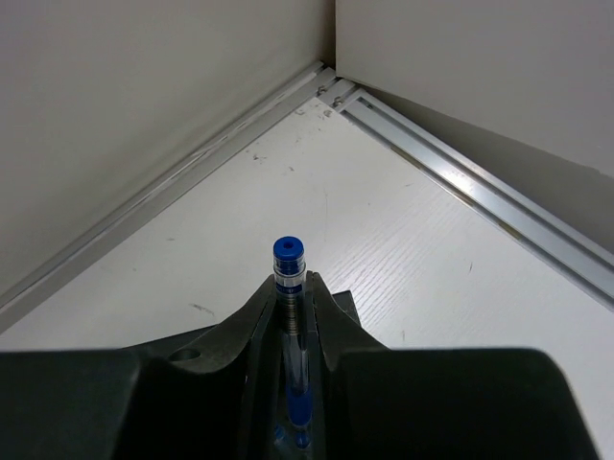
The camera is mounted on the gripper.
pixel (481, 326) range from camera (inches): 13
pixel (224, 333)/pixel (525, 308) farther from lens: pixel (525, 308)
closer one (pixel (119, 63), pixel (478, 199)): pixel (119, 63)
